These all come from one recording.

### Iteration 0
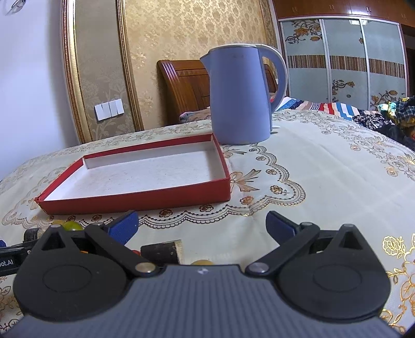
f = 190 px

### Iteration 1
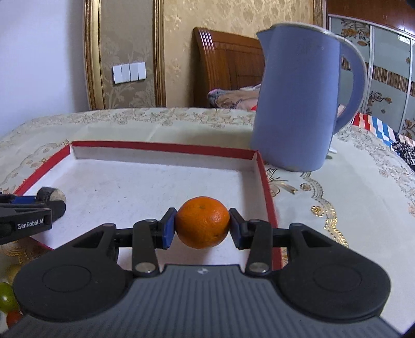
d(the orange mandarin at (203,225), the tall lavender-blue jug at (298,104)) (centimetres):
23
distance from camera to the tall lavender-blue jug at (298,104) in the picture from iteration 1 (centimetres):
25
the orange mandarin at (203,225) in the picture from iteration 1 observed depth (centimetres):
11
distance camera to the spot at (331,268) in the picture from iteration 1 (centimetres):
5
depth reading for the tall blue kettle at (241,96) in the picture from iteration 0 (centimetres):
40
